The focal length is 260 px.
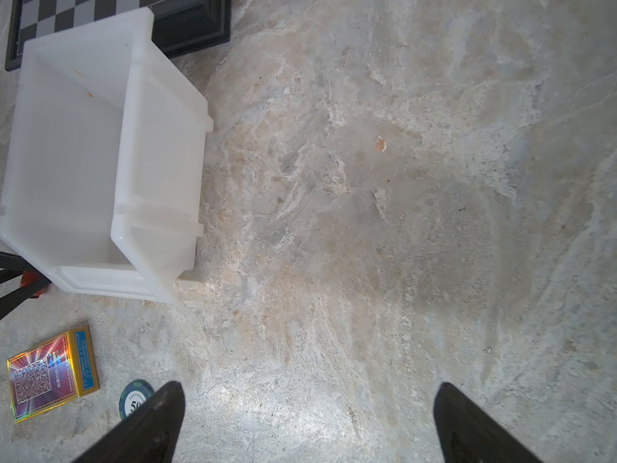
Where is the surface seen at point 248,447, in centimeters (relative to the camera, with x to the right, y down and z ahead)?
(-4.7, 15.7, 19.4)

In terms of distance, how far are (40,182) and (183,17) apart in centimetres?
17.3

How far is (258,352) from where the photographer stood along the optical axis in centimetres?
20.3

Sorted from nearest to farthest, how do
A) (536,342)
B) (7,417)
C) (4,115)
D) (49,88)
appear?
(536,342) → (49,88) → (7,417) → (4,115)

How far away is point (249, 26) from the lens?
25.5 cm

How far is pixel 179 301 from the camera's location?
0.231 m

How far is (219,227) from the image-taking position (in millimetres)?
231

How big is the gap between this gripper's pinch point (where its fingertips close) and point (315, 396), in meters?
0.112

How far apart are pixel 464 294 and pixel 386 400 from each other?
0.279 feet

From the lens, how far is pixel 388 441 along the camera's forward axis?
16.9 centimetres

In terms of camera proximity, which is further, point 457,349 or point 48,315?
point 48,315

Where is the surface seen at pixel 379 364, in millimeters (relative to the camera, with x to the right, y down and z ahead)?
(49, 87, 178)

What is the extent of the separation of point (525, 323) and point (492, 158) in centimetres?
10.1

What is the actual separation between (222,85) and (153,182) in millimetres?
128

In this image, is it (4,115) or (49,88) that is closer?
(49,88)

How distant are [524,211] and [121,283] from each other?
0.287 metres

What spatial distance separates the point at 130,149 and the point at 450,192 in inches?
8.33

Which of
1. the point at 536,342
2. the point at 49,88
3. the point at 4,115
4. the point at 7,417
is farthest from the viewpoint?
the point at 4,115

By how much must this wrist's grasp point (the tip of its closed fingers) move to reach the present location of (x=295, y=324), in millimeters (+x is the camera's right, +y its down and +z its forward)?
(-9, 13, 107)

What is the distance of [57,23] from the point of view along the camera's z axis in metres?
0.268

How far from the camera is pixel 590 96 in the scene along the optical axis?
0.557 feet

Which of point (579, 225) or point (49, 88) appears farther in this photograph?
point (49, 88)

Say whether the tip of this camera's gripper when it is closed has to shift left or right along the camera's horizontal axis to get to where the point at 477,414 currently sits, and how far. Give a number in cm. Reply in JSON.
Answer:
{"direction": "right", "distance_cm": 5.1}

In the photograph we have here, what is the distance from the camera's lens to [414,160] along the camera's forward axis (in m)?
0.193

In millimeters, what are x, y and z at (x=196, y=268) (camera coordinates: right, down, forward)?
(-101, 31, 231)

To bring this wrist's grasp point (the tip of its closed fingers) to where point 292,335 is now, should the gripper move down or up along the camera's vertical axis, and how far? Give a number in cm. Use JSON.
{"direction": "down", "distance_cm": 2.1}

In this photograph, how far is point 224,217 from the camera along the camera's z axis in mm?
231
